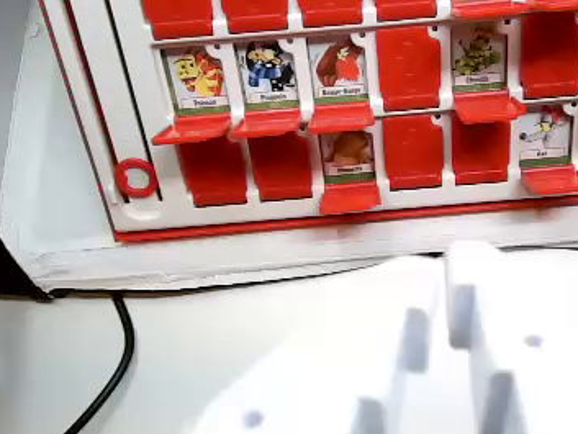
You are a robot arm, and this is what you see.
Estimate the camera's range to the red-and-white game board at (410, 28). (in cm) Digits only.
23.9
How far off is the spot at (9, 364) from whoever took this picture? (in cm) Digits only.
30.2
